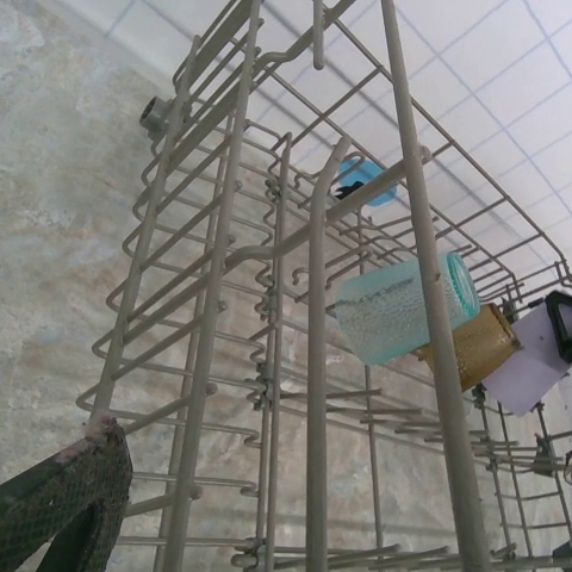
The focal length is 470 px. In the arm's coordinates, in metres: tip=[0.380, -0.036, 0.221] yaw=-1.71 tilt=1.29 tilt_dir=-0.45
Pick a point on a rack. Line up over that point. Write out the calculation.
Rack: pixel (223, 368)
Where the gripper would land: (10, 564)
Offset right in the image ≈ 0.086 m
Offset up in the image ≈ 0.134 m
Image right, in the arm's axes = (cos(yaw), sin(yaw)) = (cos(-1.71), sin(-1.71)) = (-0.139, -0.990)
Image up, in the arm's axes = (-sin(yaw), cos(yaw)) = (0.990, -0.139)
Move = offset right · image right + offset up · image up = 0.086 · (-0.139, -0.990) + 0.134 · (0.990, -0.139) = (0.121, -0.104) m
New position = tip + move = (0.380, -0.036) + (0.121, -0.104) = (0.501, -0.140) m
Length of the move = √(0.121² + (-0.104)²) = 0.160 m
Lined up to begin with (within 0.02 m)? 0.160 ≥ 0.02, so no
